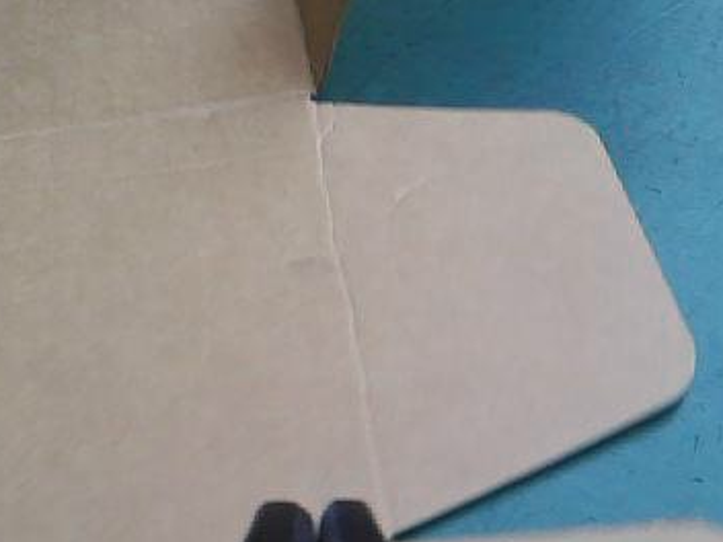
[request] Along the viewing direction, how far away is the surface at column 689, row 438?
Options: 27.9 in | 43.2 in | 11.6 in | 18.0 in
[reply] 11.6 in
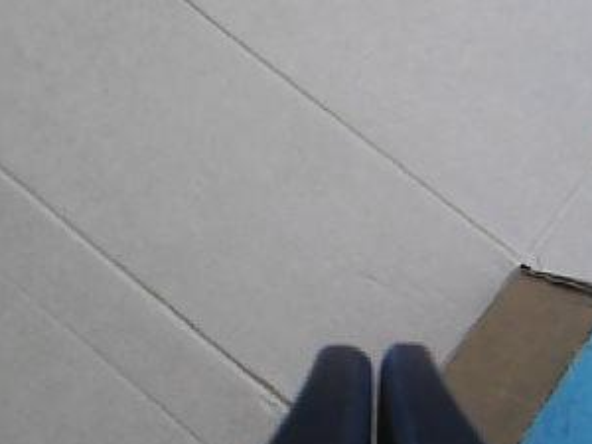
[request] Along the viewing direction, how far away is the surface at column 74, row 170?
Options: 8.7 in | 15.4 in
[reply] 15.4 in
